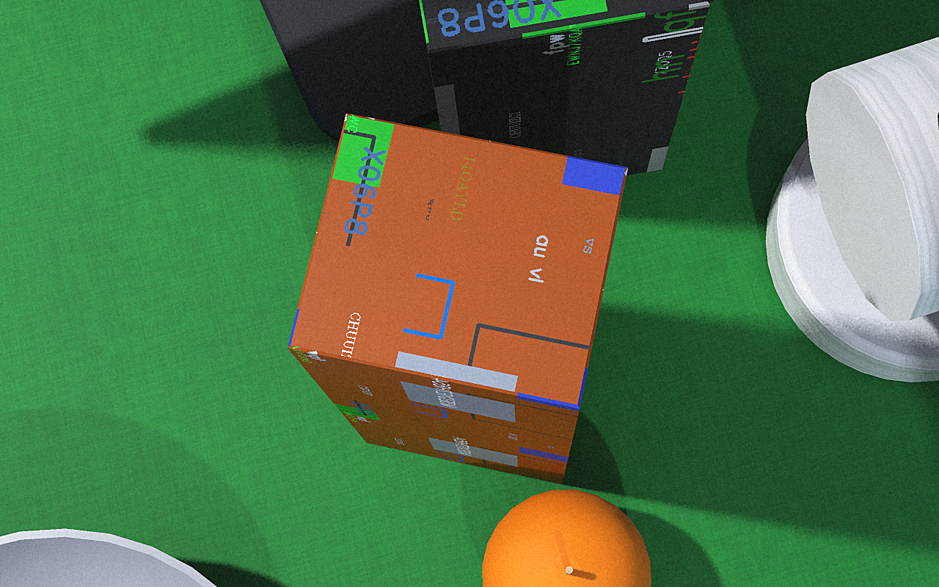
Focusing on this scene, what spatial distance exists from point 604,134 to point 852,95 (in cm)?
11.7

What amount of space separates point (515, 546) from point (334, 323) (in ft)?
0.530

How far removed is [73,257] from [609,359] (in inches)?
9.07

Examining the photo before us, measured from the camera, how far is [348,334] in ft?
1.266

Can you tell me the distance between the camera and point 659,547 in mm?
564

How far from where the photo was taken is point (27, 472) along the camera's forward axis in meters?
0.581

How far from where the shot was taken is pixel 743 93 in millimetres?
607

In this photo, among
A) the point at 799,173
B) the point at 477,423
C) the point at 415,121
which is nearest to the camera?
the point at 477,423

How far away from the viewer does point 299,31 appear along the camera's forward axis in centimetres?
61.1

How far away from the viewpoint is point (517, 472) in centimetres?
56.4

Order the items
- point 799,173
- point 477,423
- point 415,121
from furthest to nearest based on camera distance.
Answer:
point 415,121, point 799,173, point 477,423

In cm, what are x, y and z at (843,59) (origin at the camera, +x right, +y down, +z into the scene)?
(16.1, -10.1, 60.9)

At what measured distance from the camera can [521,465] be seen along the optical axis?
537 millimetres

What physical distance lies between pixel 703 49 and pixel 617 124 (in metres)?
0.098

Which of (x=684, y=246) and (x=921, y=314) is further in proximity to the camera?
(x=684, y=246)

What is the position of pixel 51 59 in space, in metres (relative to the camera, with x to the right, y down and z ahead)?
(-0.184, -0.103, 0.623)

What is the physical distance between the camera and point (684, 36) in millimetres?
464

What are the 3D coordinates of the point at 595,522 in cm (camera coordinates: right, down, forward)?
(4.6, 8.3, 51.4)

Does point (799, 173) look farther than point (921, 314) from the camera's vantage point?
Yes

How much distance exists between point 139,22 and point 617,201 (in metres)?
0.314

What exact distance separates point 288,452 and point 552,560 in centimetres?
13.0

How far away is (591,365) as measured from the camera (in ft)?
1.909

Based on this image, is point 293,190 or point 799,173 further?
point 293,190
